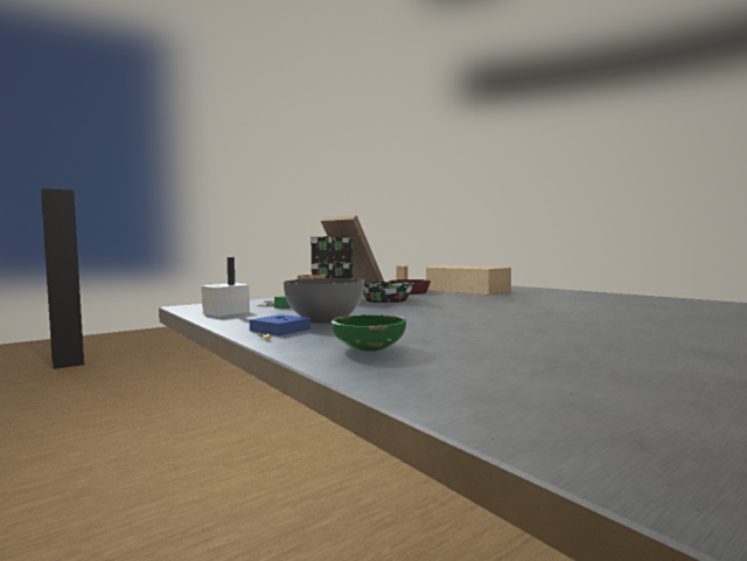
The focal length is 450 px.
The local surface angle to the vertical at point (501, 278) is 0 deg.
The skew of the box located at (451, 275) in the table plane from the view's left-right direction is 47 deg.
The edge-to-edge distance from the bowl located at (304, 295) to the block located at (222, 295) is 113 mm.
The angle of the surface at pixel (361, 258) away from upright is 34 deg.
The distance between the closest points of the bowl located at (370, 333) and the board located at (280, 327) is 95 mm.
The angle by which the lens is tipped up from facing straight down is 86 deg.
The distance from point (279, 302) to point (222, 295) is 109 mm.
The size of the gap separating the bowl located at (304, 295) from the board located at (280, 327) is 16 mm.
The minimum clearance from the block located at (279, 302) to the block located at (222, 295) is 53 mm.
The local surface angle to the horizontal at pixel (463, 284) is 90 deg.
